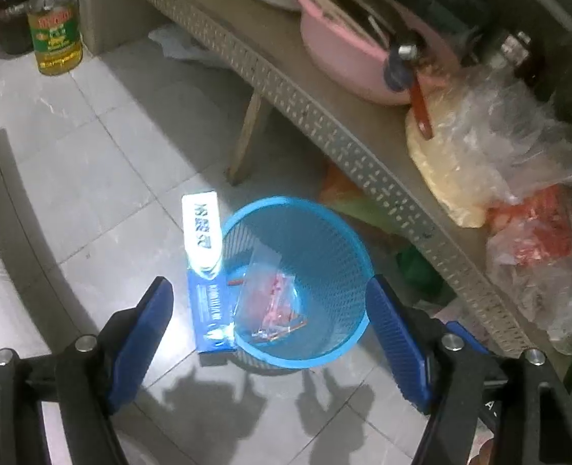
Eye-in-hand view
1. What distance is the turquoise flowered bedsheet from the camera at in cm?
no turquoise flowered bedsheet in this image
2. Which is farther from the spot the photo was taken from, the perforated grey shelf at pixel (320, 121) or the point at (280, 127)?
point at (280, 127)
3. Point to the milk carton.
milk carton not visible
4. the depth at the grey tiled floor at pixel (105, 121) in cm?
67.4
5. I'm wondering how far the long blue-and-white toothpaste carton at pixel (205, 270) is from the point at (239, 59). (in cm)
31.1
